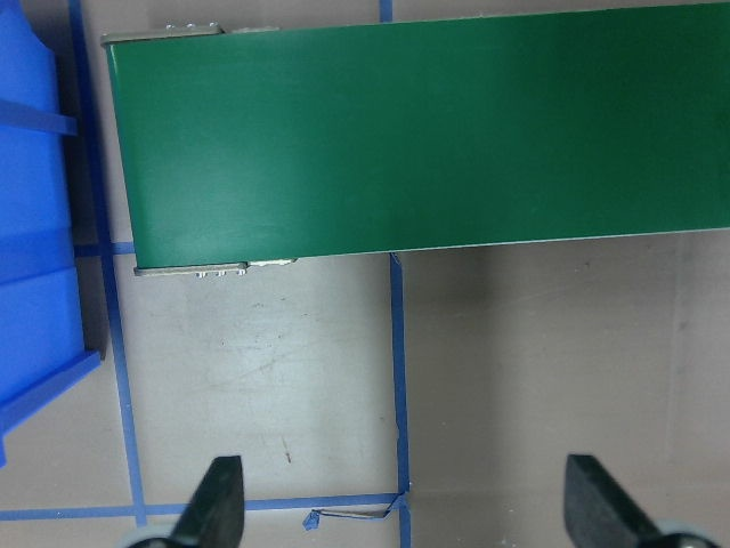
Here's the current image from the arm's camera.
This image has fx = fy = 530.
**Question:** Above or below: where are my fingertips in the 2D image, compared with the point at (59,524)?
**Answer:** In the 2D image, the fingertips are above the point at (59,524).

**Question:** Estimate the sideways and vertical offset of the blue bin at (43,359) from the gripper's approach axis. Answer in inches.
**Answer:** It's 9.7 in left and 1.0 in down in the gripper's frame.

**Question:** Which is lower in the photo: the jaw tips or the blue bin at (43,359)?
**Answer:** In the photo, the jaw tips appear lower than the blue bin at (43,359).

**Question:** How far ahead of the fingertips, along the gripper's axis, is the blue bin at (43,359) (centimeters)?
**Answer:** The blue bin at (43,359): 21.9 cm.

